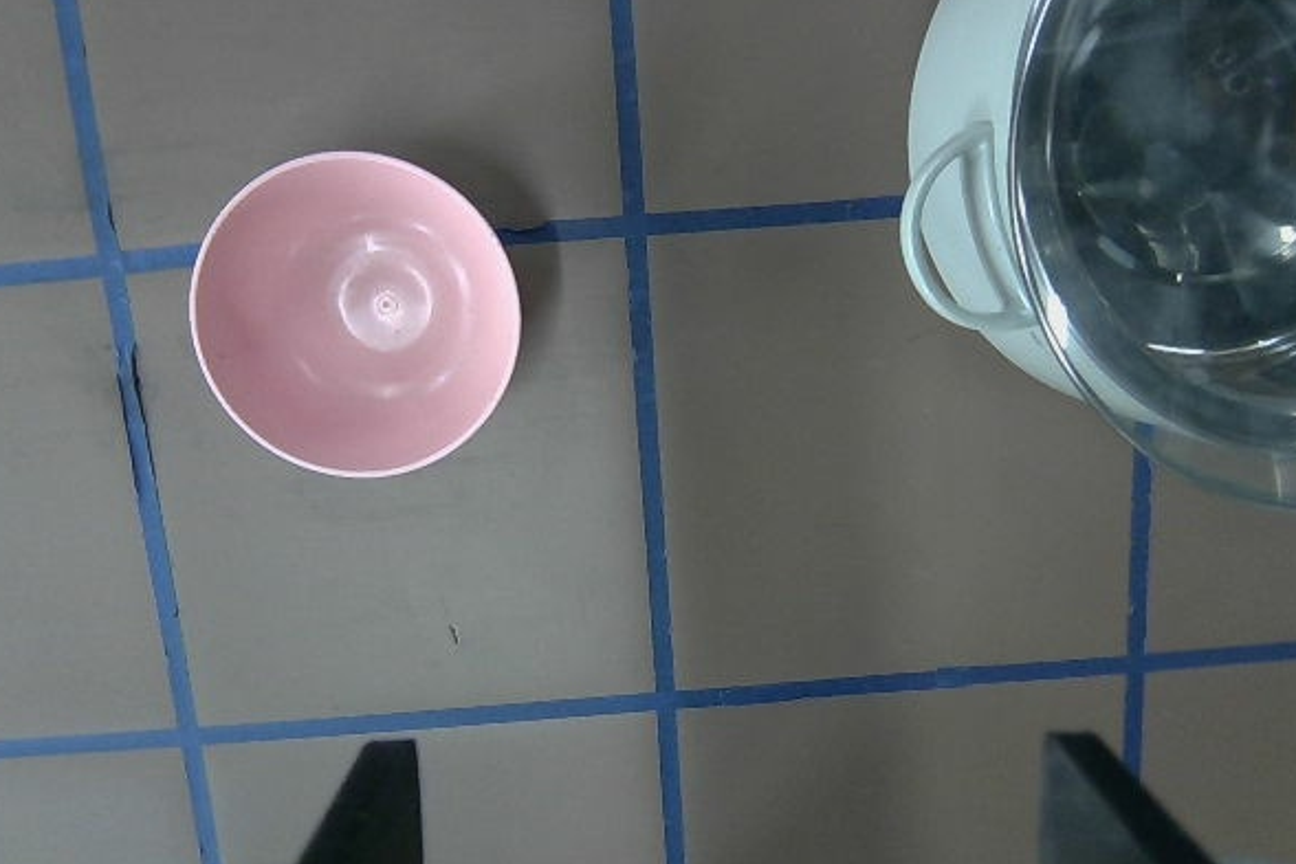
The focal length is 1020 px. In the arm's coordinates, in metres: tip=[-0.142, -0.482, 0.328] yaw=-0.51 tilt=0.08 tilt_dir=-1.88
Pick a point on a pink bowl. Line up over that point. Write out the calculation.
Pink bowl: pixel (353, 297)
Spot straight below the gripper: (658, 388)
Offset right in the image ≈ -0.138 m
Offset up in the image ≈ 0.046 m
Image right, in the arm's axes = (cos(yaw), sin(yaw)) = (cos(-0.51), sin(-0.51)) = (0.873, -0.488)
Image up, in the arm's axes = (-sin(yaw), cos(yaw)) = (0.488, 0.873)
Move = offset right · image right + offset up · image up = -0.138 · (0.873, -0.488) + 0.046 · (0.488, 0.873) = (-0.098, 0.108) m
New position = tip + move = (-0.142, -0.482) + (-0.098, 0.108) = (-0.240, -0.374) m
Length of the move = √((-0.098)² + 0.108²) = 0.146 m
Lined up to begin with (within 0.02 m)? 0.146 ≥ 0.02, so no
